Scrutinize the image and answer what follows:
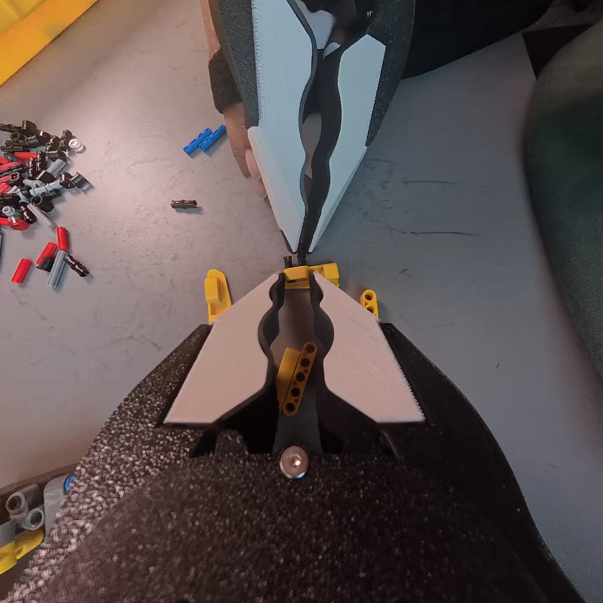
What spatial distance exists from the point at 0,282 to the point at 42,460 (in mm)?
114

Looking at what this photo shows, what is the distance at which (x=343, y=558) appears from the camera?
0.132ft

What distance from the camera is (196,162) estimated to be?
0.18 m

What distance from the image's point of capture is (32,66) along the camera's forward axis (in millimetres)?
202

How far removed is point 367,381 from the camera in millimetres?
74

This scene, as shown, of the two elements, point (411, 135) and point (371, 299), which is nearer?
point (371, 299)

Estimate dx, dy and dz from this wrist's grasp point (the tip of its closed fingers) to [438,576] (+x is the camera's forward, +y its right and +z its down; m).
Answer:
(-0.114, 0.021, 0.057)

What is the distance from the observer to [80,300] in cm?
15.7

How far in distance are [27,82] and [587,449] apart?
445mm

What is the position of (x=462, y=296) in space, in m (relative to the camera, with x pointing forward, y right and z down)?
(0.151, 0.096, -0.003)

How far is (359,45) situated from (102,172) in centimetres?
18.0

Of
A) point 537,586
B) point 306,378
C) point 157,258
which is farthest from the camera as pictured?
point 157,258

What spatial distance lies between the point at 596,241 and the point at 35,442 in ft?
1.03

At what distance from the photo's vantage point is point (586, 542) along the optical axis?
12.1 centimetres

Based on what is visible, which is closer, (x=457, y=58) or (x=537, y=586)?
(x=537, y=586)

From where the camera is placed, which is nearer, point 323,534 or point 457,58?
point 323,534

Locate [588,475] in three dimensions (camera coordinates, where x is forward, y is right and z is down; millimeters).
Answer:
(128, 145, 88)

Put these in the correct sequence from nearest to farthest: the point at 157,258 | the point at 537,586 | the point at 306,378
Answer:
1. the point at 537,586
2. the point at 306,378
3. the point at 157,258

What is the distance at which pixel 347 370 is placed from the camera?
78 mm

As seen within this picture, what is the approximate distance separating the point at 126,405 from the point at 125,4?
333mm

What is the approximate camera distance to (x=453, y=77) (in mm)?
188

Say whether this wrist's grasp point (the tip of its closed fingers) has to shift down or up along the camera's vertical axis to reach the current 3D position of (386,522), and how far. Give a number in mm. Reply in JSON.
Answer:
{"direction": "down", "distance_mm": 53}

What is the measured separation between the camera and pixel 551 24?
0.20 metres

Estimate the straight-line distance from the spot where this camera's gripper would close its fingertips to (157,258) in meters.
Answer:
0.09

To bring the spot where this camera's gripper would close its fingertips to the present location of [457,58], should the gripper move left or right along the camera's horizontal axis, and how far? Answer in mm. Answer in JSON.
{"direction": "right", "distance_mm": 118}

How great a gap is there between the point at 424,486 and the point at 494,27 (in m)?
0.30

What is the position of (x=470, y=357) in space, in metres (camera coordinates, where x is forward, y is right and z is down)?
(0.143, 0.095, 0.032)
